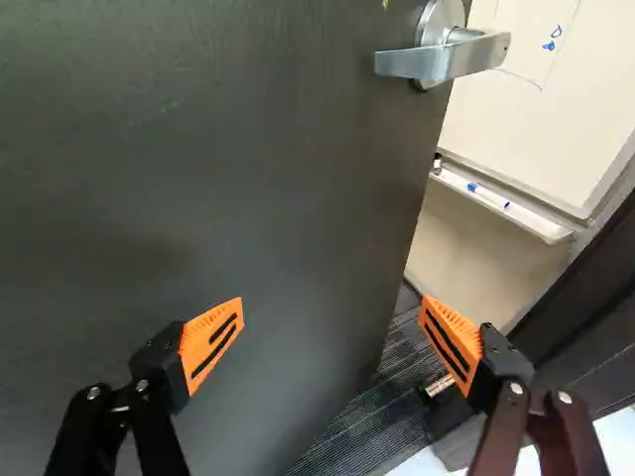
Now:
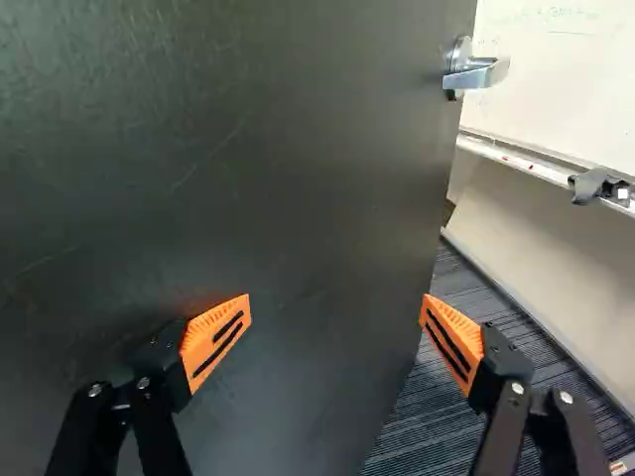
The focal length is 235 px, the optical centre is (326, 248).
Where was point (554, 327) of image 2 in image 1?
[417, 278]
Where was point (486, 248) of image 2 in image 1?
hidden
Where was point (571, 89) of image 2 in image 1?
hidden
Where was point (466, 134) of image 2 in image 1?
hidden
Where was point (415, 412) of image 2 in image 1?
hidden
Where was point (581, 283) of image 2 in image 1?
[430, 240]
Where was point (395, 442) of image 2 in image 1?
hidden
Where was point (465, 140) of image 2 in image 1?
hidden
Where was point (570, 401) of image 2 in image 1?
on the gripper
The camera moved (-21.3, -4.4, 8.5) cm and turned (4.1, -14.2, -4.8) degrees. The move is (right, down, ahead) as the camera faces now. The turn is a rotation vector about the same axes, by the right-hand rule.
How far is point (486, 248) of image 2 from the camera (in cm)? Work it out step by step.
Match in image 1: hidden, so can't triangulate
Depth by eye ≈ 125.4 cm
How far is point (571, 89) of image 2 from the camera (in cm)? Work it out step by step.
Match in image 1: hidden, so can't triangulate
Depth by eye ≈ 64.5 cm
